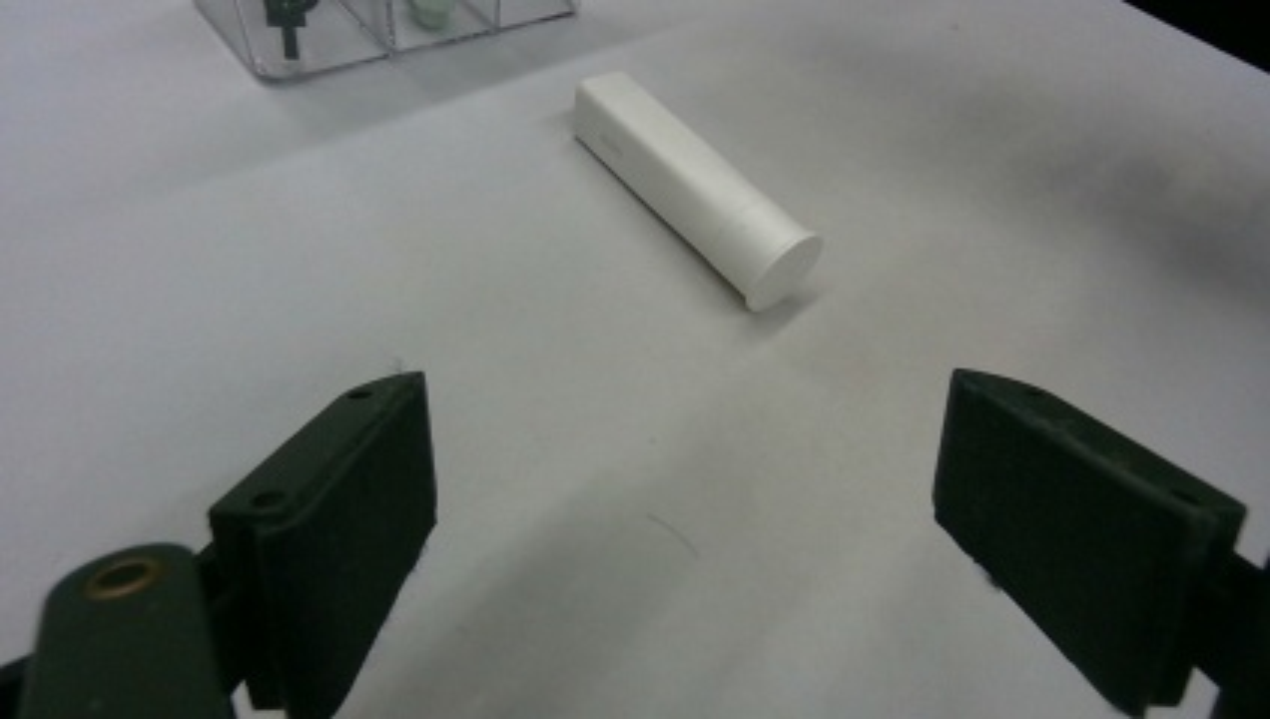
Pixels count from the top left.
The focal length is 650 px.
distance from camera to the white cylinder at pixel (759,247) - 6.7 inches
